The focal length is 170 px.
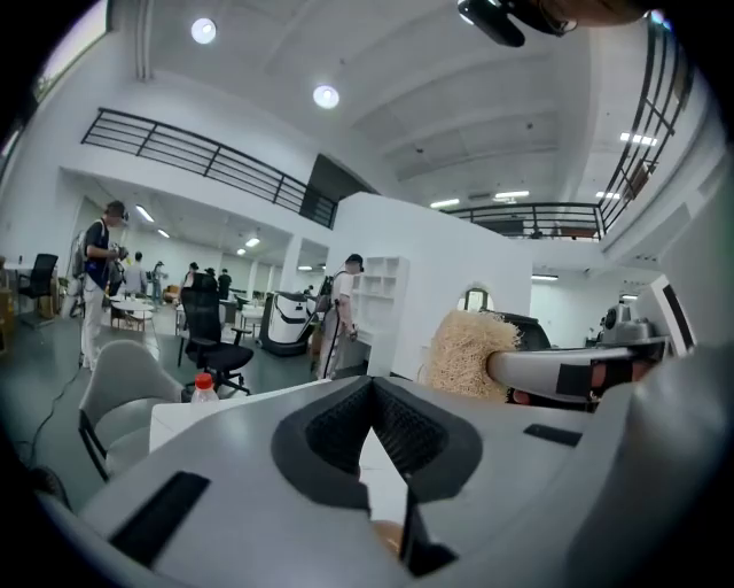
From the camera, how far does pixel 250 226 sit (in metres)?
3.123

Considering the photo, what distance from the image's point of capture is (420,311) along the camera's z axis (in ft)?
7.925

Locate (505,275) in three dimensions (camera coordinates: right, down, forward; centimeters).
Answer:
(166.6, -18.9, 179.4)

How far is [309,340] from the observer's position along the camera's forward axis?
2.895 metres

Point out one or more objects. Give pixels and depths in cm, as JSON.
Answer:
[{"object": "scrubber", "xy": [468, 351], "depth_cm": 11.7}]

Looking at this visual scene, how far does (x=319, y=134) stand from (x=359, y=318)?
4469 mm

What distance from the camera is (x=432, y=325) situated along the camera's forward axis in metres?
2.267

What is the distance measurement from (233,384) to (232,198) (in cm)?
305.9

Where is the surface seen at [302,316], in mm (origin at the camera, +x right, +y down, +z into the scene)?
(-1139, 441, 2808)

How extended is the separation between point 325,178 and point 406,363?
456.1 cm

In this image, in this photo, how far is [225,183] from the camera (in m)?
2.279

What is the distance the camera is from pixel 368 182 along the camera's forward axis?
463.5 cm

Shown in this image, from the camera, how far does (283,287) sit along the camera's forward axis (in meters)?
3.360

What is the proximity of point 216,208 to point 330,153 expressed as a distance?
9.778 ft

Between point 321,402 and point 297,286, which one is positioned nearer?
point 321,402

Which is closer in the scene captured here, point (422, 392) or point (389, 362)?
point (422, 392)

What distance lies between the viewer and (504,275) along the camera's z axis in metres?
1.804

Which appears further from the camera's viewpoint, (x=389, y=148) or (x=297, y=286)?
(x=297, y=286)
